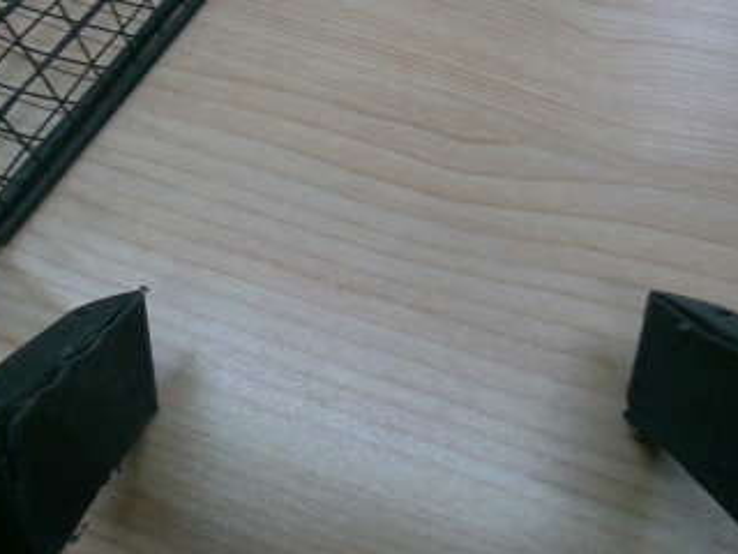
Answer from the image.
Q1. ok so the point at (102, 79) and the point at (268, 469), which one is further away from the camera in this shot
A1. the point at (102, 79)

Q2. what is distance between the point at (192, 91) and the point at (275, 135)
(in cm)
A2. 2.8 cm

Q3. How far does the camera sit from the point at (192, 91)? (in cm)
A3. 13.1 cm

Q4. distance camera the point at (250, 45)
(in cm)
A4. 13.9 cm

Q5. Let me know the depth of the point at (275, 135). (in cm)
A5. 12.5 cm

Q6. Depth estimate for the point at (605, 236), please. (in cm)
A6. 11.4 cm

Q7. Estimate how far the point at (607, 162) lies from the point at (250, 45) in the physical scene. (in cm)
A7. 10.0 cm

